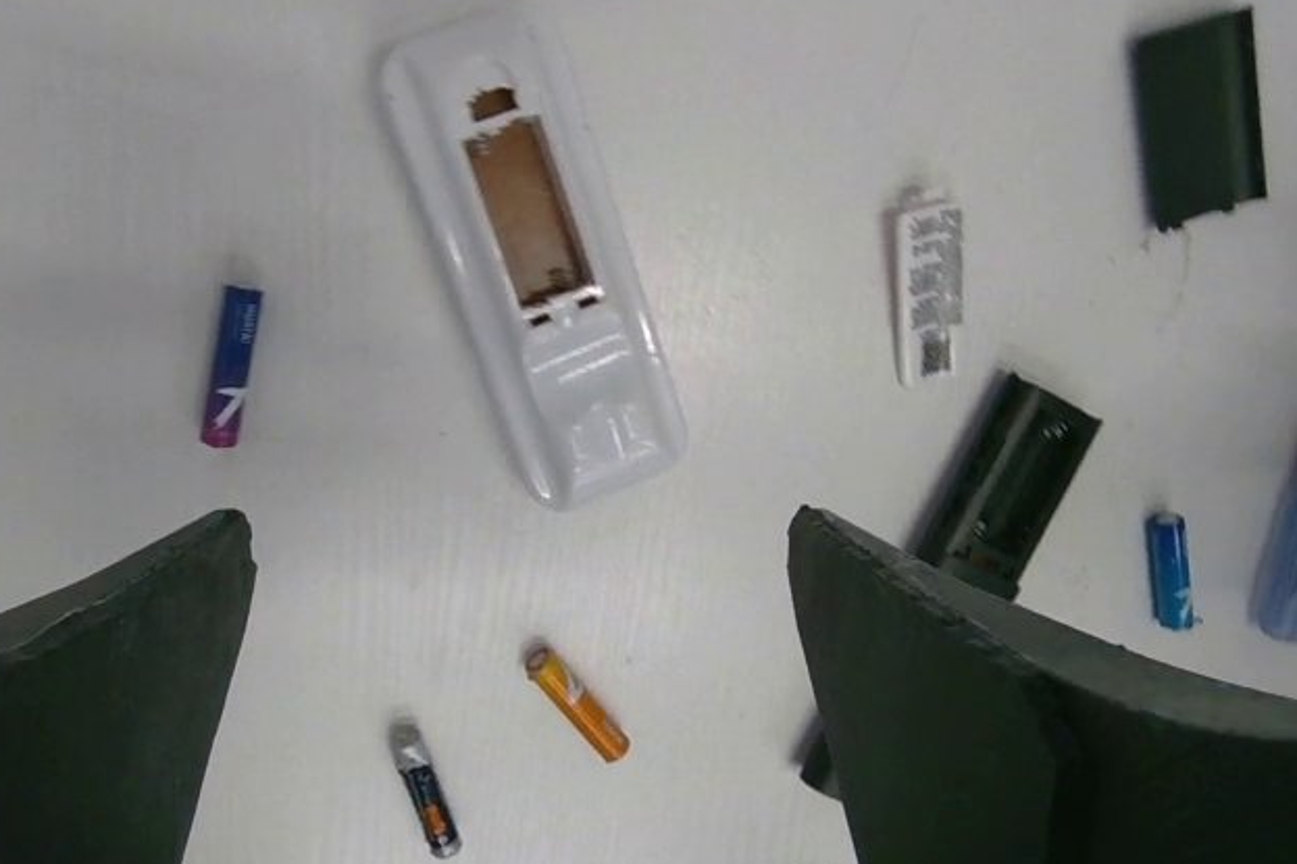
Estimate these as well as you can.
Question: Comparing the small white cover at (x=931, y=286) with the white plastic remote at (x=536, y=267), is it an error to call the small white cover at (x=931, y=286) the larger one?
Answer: Yes

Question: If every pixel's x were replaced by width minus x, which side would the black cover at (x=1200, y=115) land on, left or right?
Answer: Left

